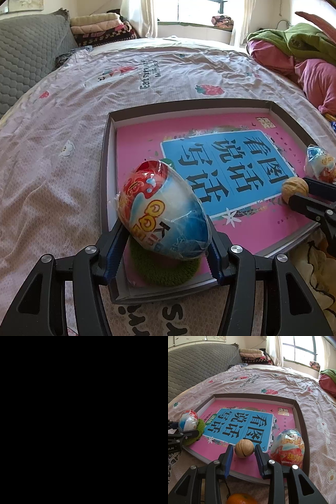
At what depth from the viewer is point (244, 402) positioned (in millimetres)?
263

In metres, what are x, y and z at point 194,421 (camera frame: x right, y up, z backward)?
(-0.129, 0.000, -0.144)

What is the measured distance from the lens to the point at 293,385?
1.295 ft

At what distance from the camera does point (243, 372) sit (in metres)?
0.614

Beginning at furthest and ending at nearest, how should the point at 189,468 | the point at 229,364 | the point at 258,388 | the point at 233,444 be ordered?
the point at 229,364 > the point at 258,388 > the point at 233,444 > the point at 189,468

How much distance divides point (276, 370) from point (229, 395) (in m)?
0.592

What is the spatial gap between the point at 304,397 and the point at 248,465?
35.3 cm

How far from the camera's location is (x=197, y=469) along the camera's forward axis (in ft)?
0.172

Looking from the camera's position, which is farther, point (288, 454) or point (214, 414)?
point (214, 414)

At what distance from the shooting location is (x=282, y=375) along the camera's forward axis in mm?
493

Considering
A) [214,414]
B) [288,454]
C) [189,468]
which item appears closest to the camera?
[189,468]

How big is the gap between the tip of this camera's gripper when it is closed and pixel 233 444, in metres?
0.034

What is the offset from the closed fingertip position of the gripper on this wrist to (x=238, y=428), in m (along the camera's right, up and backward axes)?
(-0.021, 0.028, -0.054)

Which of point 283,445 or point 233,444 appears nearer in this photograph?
point 283,445

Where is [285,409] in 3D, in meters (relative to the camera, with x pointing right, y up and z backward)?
(0.100, 0.033, -0.223)

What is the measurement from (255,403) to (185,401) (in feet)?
1.292

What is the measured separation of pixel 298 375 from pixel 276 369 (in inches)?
11.93

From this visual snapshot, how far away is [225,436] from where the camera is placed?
0.533 ft

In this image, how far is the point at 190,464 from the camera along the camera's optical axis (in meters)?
0.109

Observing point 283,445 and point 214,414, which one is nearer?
point 283,445

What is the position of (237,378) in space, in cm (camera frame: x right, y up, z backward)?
(-9.2, 28.4, -48.1)

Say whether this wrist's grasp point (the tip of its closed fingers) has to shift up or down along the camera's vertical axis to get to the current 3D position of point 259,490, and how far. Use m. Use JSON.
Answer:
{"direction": "down", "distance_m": 0.059}

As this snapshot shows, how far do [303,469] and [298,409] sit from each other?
15.5 centimetres

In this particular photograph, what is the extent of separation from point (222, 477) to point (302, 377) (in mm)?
854

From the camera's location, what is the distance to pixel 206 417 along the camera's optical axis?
8.65 inches

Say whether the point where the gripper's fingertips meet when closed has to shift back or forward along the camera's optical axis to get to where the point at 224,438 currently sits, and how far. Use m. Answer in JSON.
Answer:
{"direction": "forward", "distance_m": 0.033}

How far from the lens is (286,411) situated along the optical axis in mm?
216
